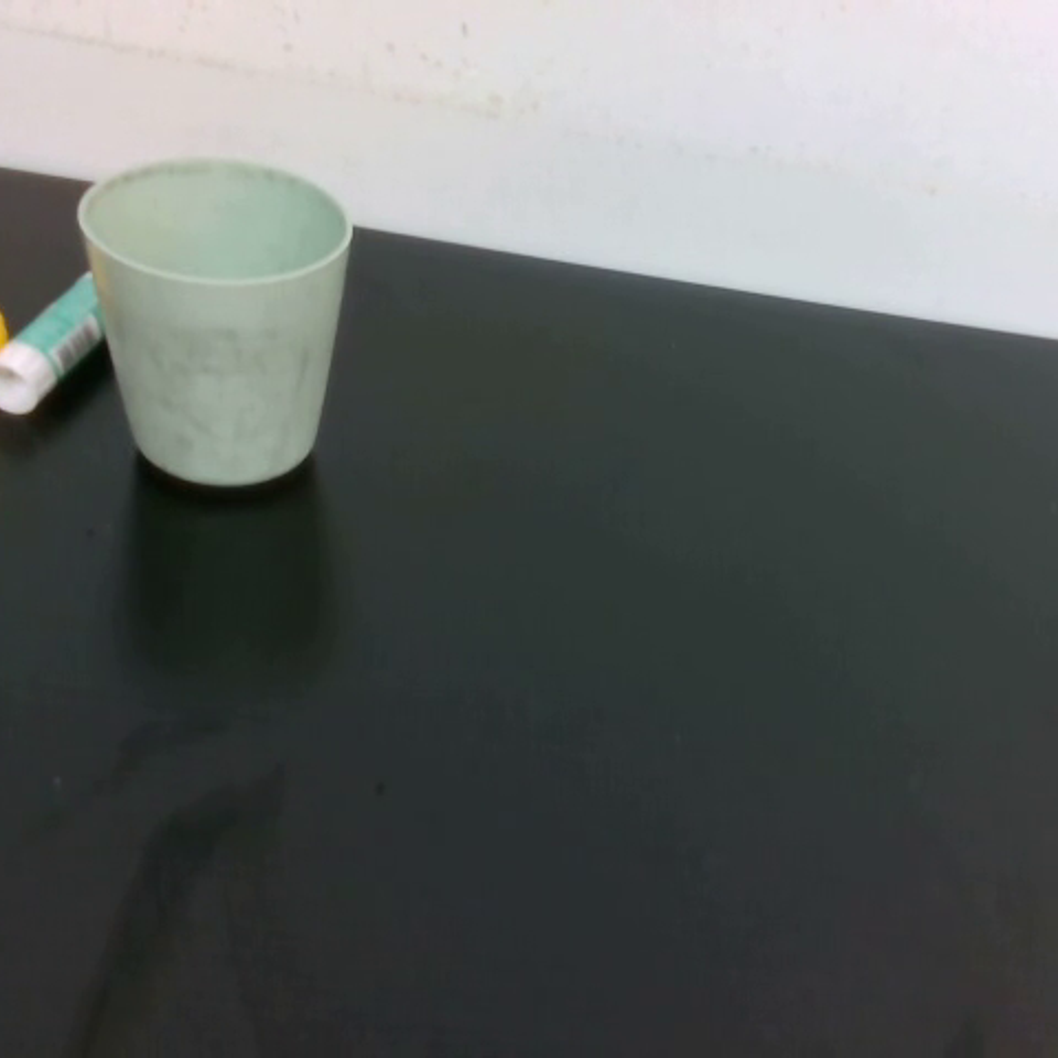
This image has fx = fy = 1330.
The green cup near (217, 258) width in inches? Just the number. 2.9
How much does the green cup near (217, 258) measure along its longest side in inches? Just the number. 4.3
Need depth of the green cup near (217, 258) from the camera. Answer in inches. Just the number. 18.3
